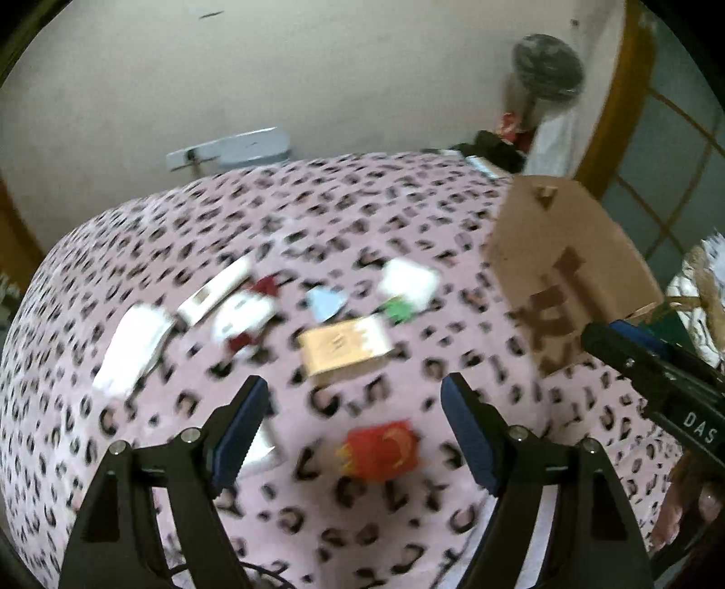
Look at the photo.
(1) how far away is the tan box at column 345, row 347 from point column 348, row 263
a. 15.2 centimeters b. 8.5 centimeters
Solution: a. 15.2 centimeters
(2) What's the extra depth of point column 517, row 379 beyond the small red pack at column 381, row 449?
a. 4.2 centimeters b. 15.5 centimeters c. 8.0 centimeters d. 2.1 centimeters
Solution: c. 8.0 centimeters
(3) how far the small red pack at column 381, row 449 from point column 467, row 289
a. 25.1 centimeters b. 41.3 centimeters
Solution: a. 25.1 centimeters
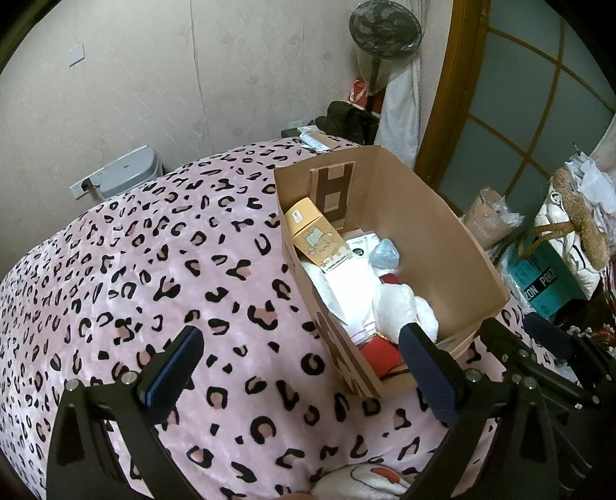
(4) how far away is the white plush toy at column 400, row 303 from the pink leopard-print blanket at column 154, row 269
a. 18.1 centimeters b. 35.7 centimeters
Solution: b. 35.7 centimeters
(5) What's the extra depth of the pink leopard-print blanket at column 154, row 269 beyond the white plush toy at column 400, row 303?
a. 7.9 centimeters b. 11.6 centimeters
Solution: b. 11.6 centimeters
(6) how far point column 426, row 210 from point column 342, row 354
a. 11.9 centimeters b. 17.1 centimeters
Solution: b. 17.1 centimeters
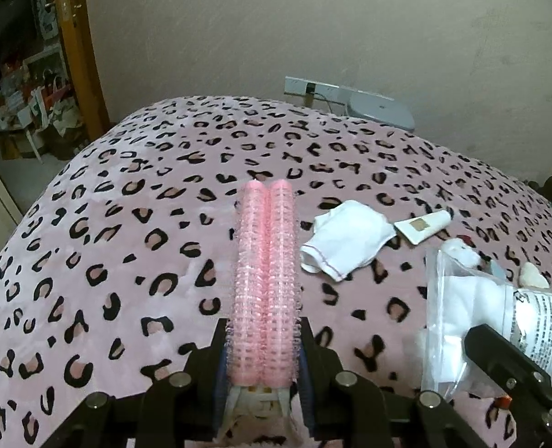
(7) how far away is the leopard-print blanket at column 111, row 245 from point column 141, row 329
a. 33.0 centimeters b. 12.6 centimeters c. 7.8 centimeters d. 20.4 centimeters
Solution: b. 12.6 centimeters
(8) What's the extra depth of point column 351, row 89 beyond point column 216, row 388?
a. 107.5 centimeters b. 71.2 centimeters
Solution: a. 107.5 centimeters
(9) how far point column 47, row 174 from point column 351, row 89
a. 178.6 centimeters b. 313.9 centimeters
Solution: a. 178.6 centimeters
